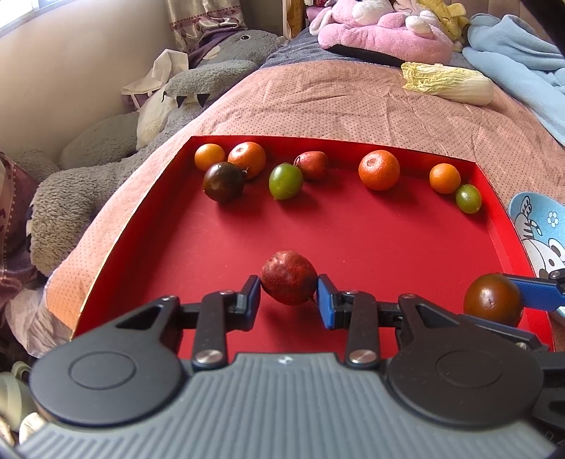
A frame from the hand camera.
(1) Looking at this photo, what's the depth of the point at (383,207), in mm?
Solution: 238 millimeters
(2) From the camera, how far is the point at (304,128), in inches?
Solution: 13.3 inches
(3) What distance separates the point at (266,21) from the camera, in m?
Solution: 1.572 meters
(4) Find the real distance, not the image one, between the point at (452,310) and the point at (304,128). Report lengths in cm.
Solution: 27.7 centimeters
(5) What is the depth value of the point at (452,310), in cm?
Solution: 16.5 centimeters
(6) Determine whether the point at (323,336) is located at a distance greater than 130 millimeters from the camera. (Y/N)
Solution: Y
